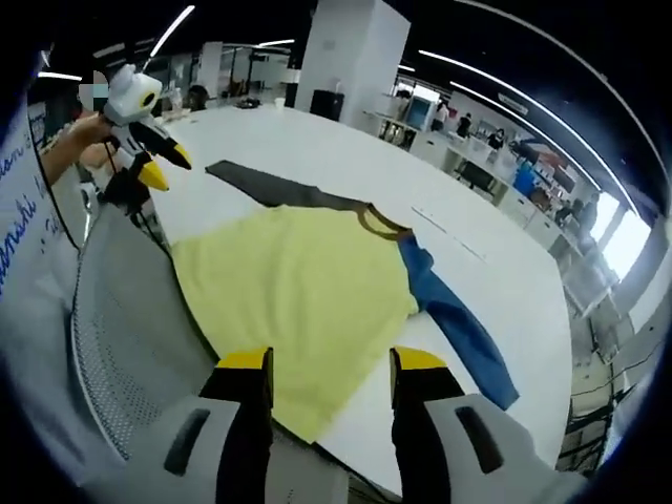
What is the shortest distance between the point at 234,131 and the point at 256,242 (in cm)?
76.5

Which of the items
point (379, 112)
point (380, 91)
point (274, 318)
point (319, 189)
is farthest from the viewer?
point (380, 91)

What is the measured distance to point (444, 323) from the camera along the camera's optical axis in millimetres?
338

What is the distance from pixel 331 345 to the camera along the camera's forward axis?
10.91 inches

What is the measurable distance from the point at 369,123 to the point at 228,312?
3.408 m

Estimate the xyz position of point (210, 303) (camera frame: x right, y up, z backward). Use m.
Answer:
(-0.174, -0.073, -0.280)

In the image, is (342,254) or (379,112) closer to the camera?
(342,254)

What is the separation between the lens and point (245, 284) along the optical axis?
319 millimetres

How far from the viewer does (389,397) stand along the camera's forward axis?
0.783ft

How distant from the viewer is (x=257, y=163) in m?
0.624

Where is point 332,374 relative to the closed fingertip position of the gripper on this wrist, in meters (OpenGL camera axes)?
(-0.010, -0.096, -0.121)

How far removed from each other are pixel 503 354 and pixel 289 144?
94.5cm

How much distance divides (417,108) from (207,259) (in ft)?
8.647

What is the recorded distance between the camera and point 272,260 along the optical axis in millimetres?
361

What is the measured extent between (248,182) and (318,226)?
0.793ft

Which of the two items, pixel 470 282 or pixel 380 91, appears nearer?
pixel 470 282

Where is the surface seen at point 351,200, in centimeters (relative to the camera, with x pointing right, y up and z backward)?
(4.9, 13.4, -54.7)

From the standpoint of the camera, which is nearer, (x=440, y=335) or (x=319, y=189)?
(x=440, y=335)

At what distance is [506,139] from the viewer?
3529 mm

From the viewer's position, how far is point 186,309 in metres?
0.266

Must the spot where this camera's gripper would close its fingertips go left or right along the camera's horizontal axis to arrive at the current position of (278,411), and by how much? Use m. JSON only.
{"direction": "left", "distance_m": 0.072}

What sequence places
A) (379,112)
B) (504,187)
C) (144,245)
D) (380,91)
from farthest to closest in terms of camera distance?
(380,91), (379,112), (504,187), (144,245)

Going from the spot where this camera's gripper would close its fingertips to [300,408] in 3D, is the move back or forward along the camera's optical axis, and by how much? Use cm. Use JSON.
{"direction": "forward", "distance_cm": 8.2}

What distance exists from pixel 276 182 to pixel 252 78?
21.489 feet

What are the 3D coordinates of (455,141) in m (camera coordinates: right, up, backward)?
(1.639, 1.487, -2.348)

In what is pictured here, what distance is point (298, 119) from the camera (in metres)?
1.187

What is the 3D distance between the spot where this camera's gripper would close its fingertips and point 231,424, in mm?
90
